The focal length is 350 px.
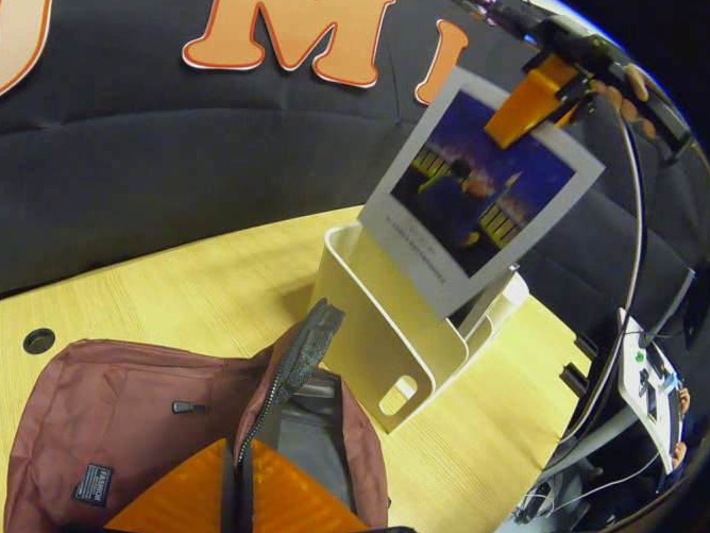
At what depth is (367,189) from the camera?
0.91 m

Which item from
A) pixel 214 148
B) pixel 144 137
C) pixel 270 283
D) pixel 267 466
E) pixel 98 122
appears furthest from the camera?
pixel 270 283

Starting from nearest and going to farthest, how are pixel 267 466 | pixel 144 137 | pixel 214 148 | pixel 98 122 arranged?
pixel 267 466, pixel 98 122, pixel 144 137, pixel 214 148

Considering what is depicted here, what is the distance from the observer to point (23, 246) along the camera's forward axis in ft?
1.11

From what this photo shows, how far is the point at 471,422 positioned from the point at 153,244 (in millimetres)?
670

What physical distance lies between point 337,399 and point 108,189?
1.551 feet

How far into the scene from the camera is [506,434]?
0.48 metres

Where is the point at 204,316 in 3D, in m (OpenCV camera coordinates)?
(-0.241, 0.091, 0.504)

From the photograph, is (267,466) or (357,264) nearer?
(267,466)

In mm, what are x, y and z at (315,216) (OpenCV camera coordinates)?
(-97, -145, 867)

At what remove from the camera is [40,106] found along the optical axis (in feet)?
0.79

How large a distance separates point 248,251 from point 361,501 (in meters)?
0.56

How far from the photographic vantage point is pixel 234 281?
1.941 feet

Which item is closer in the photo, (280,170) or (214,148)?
(214,148)

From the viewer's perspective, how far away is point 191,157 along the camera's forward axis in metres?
0.47

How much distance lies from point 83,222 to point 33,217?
87 mm

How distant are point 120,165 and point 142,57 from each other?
191 mm

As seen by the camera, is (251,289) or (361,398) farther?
(251,289)

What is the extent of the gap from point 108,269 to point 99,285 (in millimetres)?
50

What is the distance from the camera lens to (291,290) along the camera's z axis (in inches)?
24.25

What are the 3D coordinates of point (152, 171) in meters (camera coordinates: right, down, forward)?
(-0.294, -0.178, 0.439)

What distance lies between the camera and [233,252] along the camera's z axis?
0.66 m

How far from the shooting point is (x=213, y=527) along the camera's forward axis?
0.06 m
